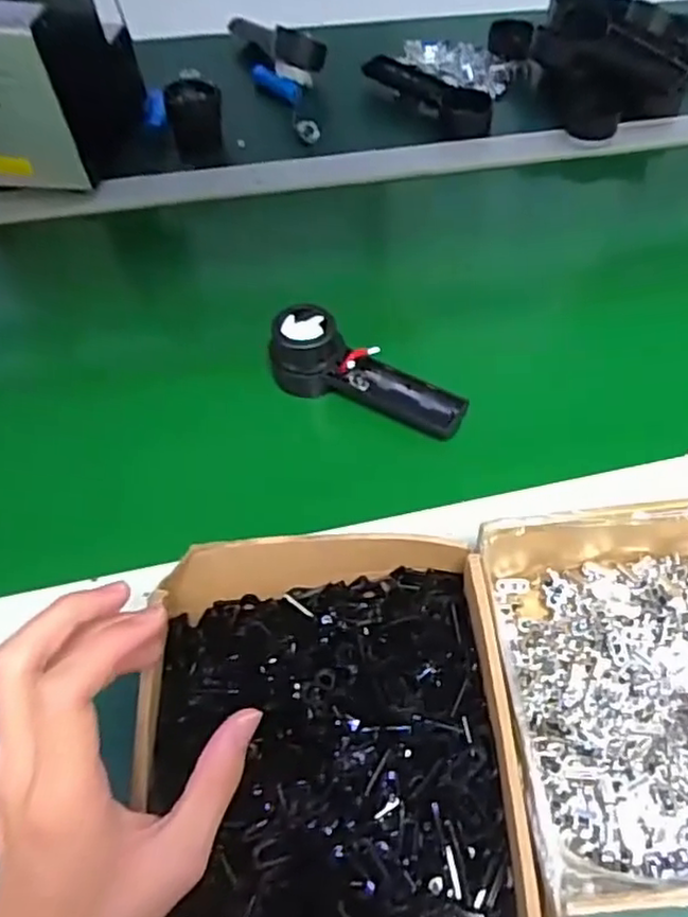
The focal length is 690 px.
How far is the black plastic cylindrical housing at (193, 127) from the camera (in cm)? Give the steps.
Edges: (192, 76), (195, 166)
Physical size ≈ 9.1 cm
Size in pixels = sqrt((195 - 192)^2 + (166 - 76)^2) = 90 px
Depth = focal length * physical size / size in pixels = 690 * 9.1 / 90 = 69.8 cm
